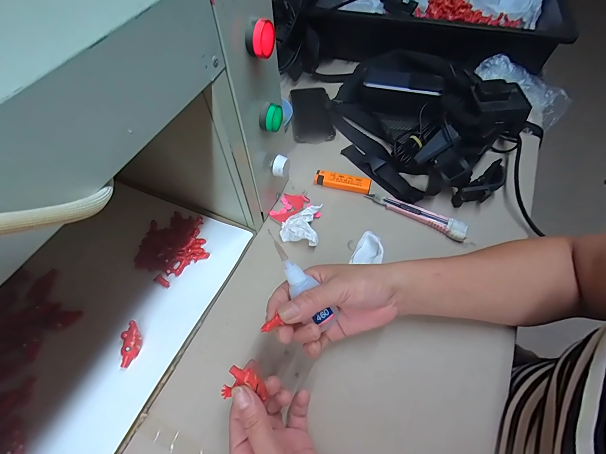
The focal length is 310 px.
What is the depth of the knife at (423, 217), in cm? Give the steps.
Opposite edges: (369, 194), (465, 239)
Physical size across the view ≈ 14.5 cm
Size in pixels = √((465 - 369)² + (239 - 194)²) = 106 px
Depth = focal length · physical size / size in pixels = 310 · 14.5 / 106 = 42.4 cm
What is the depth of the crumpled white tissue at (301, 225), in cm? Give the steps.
Opposite edges: (279, 234), (317, 234)
Physical size across the view ≈ 5.0 cm
Size in pixels = 317 - 279 = 38 px
Depth = focal length · physical size / size in pixels = 310 · 5.0 / 38 = 40.8 cm
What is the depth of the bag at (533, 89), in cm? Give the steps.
Opposite edges: (480, 63), (562, 115)
Physical size across the view ≈ 16.8 cm
Size in pixels = √((562 - 480)² + (115 - 63)²) = 97 px
Depth = focal length · physical size / size in pixels = 310 · 16.8 / 97 = 53.7 cm
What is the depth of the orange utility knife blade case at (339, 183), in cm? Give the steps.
Opposite edges: (314, 176), (370, 186)
Physical size across the view ≈ 8.3 cm
Size in pixels = √((370 - 314)² + (186 - 176)²) = 57 px
Depth = focal length · physical size / size in pixels = 310 · 8.3 / 57 = 45.1 cm
